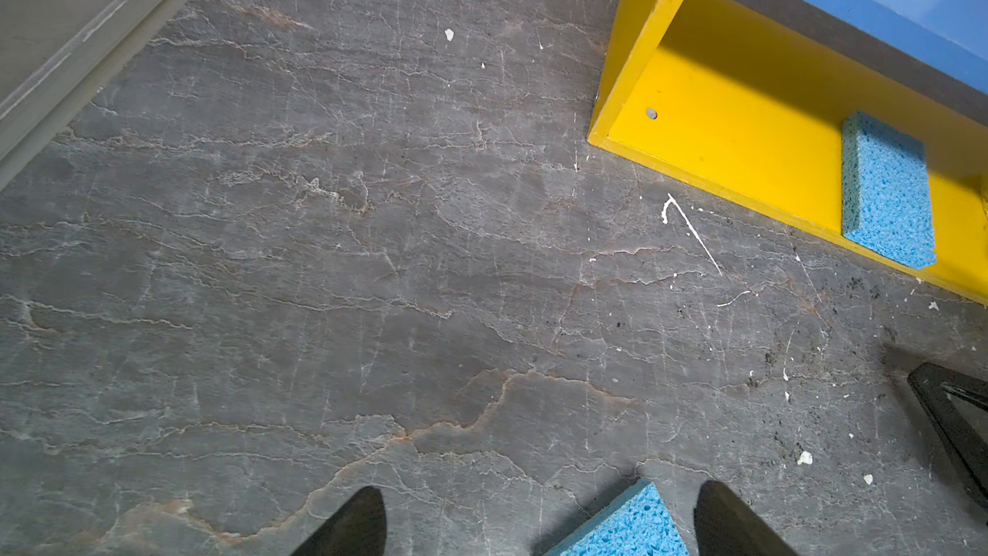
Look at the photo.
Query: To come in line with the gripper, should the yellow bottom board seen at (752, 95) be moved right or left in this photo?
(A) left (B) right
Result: (A)
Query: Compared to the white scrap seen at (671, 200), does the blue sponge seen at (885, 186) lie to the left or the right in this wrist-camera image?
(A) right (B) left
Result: (A)
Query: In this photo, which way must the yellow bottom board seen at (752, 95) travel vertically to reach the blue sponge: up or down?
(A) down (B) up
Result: (A)
